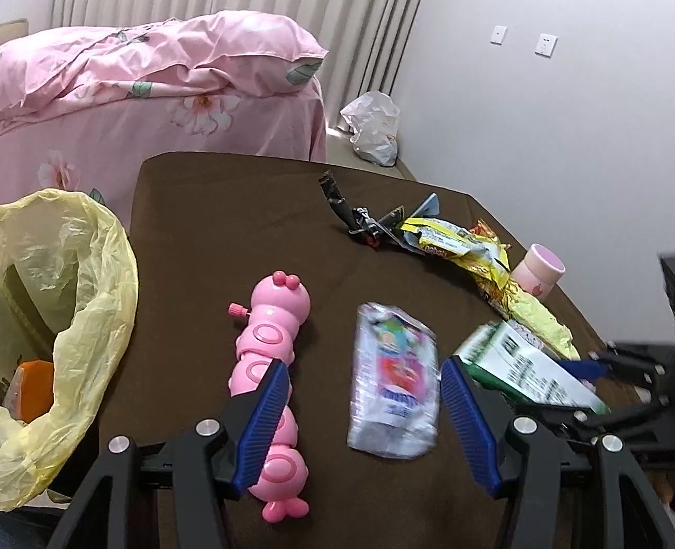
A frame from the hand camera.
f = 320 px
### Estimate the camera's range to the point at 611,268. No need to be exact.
~591mm

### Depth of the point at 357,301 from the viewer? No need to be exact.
~253mm

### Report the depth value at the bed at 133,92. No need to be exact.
~352mm

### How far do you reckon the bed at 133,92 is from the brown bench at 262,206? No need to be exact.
~315mm

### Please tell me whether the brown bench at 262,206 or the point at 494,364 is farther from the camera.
the brown bench at 262,206

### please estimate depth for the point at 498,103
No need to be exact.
~997mm

